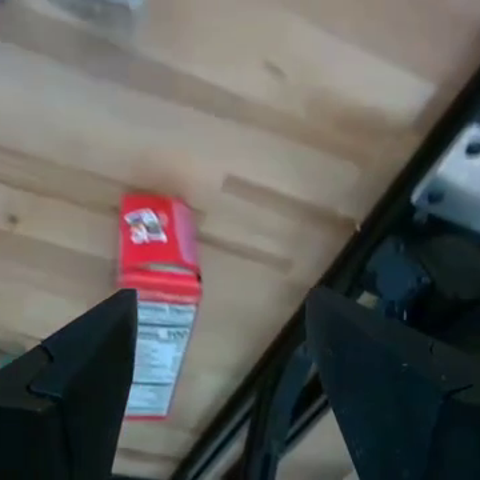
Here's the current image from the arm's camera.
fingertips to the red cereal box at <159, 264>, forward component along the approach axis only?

9.3 cm

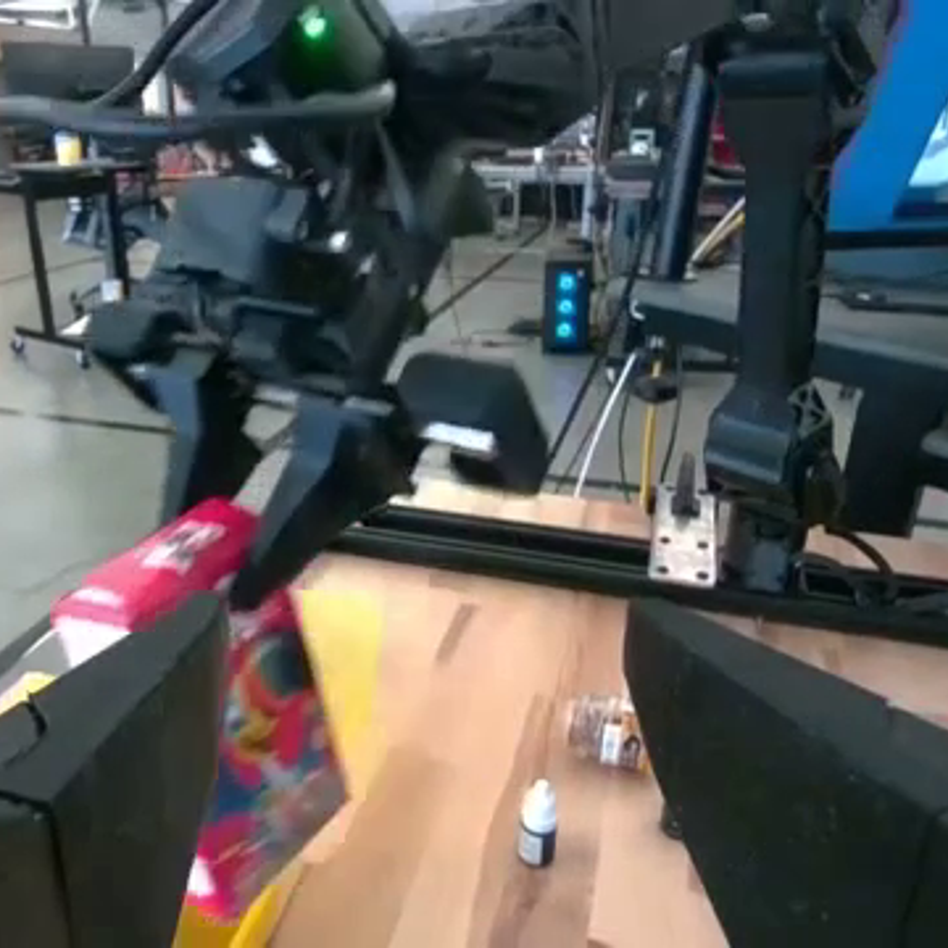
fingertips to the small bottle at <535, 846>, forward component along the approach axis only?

24.9 cm

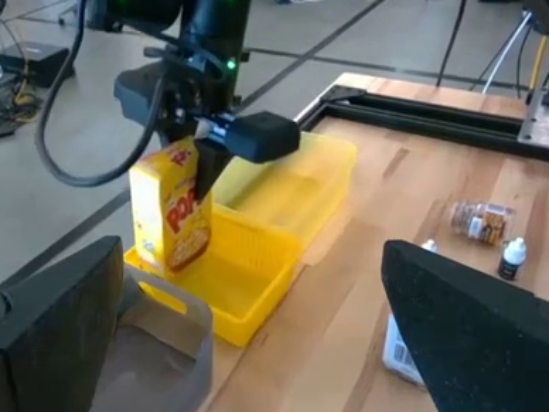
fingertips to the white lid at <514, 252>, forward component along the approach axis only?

29.4 cm

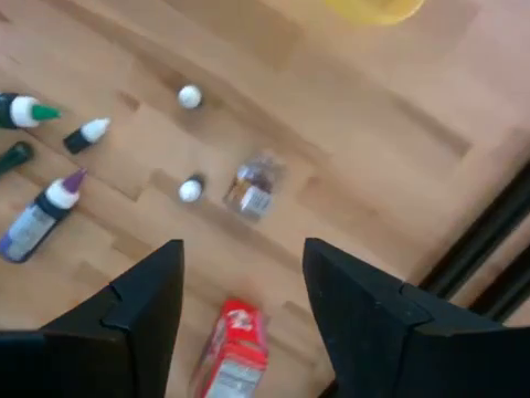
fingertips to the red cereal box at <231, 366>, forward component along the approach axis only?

14.0 cm

